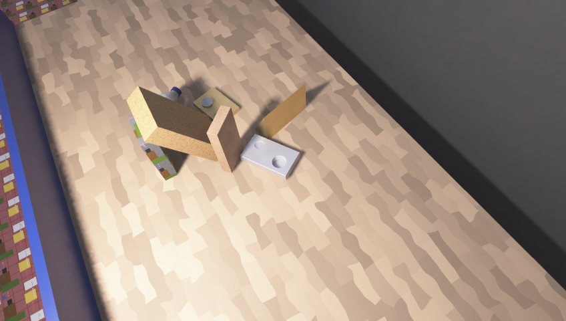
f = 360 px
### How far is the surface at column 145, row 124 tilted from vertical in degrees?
57

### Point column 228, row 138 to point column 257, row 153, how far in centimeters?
10.9

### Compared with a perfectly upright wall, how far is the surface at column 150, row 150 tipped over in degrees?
0

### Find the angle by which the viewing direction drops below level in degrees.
59

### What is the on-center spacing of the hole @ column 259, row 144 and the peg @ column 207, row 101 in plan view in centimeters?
22.8

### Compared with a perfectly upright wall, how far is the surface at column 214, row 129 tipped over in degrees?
90

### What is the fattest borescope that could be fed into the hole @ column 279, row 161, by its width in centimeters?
3.8

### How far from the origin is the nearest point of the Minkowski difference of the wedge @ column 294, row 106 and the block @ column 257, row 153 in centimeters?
0.9

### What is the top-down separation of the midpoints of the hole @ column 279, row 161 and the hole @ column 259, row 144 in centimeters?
7.7

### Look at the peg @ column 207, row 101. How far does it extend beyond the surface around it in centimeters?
0.8

